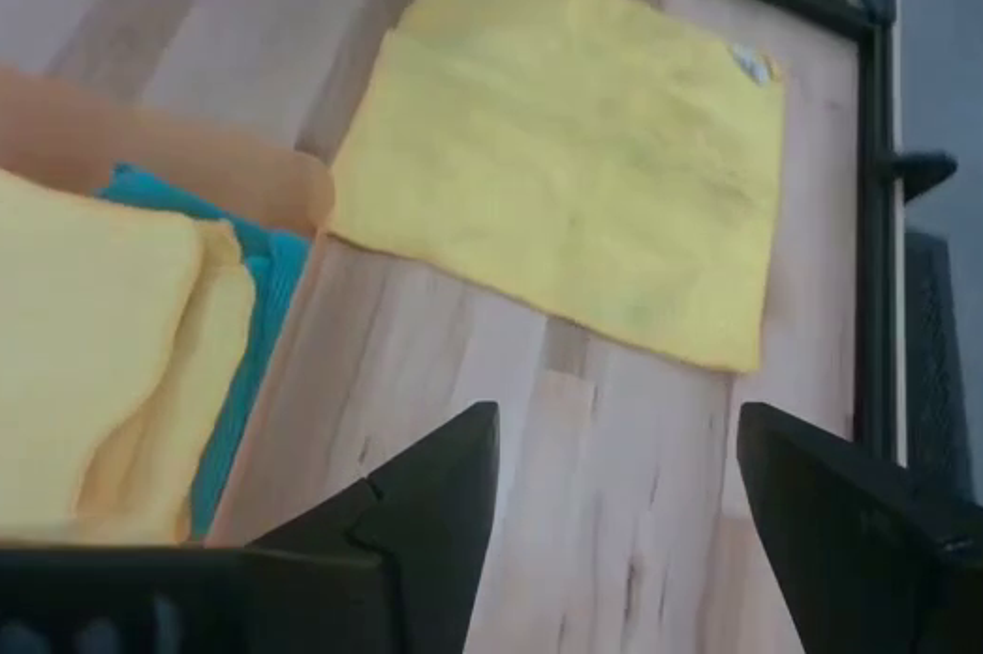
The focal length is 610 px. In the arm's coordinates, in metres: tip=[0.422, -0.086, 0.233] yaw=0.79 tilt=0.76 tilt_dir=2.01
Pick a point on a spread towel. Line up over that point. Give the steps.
Spread towel: at (579, 166)
Spot straight below the gripper: (440, 499)
Error right in the image ≈ 0.079 m
Error up in the image ≈ 0.222 m
Image right, in the arm's axes = (cos(yaw), sin(yaw)) = (cos(0.79), sin(0.79)) = (0.704, 0.710)
Image up, in the arm's axes = (-sin(yaw), cos(yaw)) = (-0.710, 0.704)
Move = error right × image right + error up × image up = 0.079 × (0.704, 0.710) + 0.222 × (-0.710, 0.704) = (-0.102, 0.212) m
Goal = tip + move = (0.422, -0.086) + (-0.102, 0.212) = (0.320, 0.126) m
Distance to move = √((-0.102)² + 0.212²) = 0.235 m
Lined up already (within 0.02 m)? 0.235 ≥ 0.02, so no
